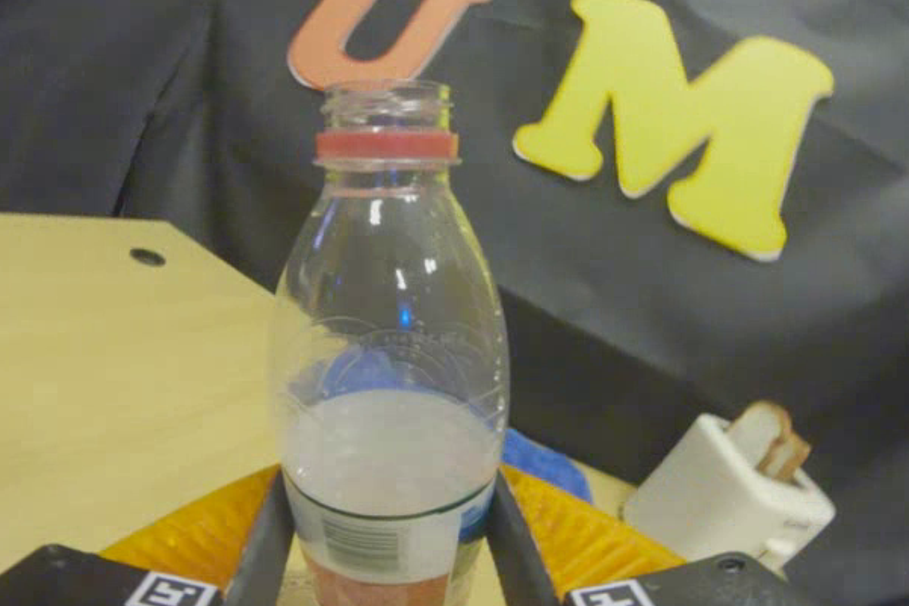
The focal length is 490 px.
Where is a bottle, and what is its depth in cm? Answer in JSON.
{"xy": [386, 336], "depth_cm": 9.2}
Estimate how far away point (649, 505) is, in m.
0.394
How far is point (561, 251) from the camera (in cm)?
56.8
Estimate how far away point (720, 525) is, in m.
0.259
